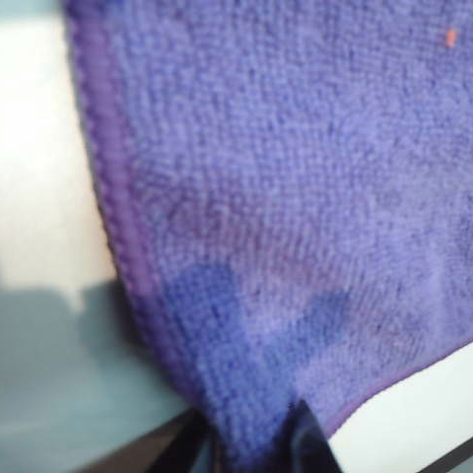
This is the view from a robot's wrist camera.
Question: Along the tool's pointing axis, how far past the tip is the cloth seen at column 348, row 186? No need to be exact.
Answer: 2 cm.

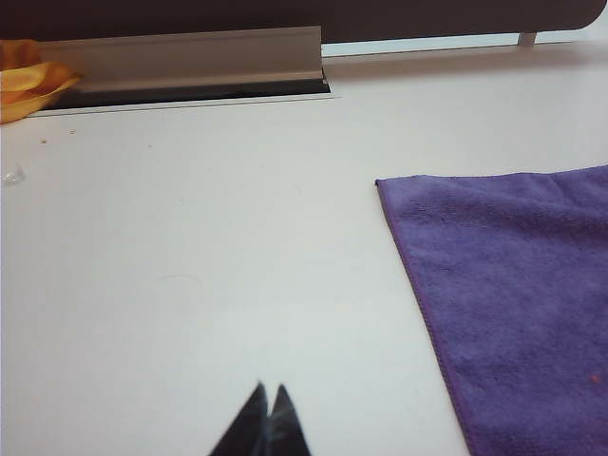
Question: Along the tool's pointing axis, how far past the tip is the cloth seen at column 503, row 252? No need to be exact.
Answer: 17 cm.

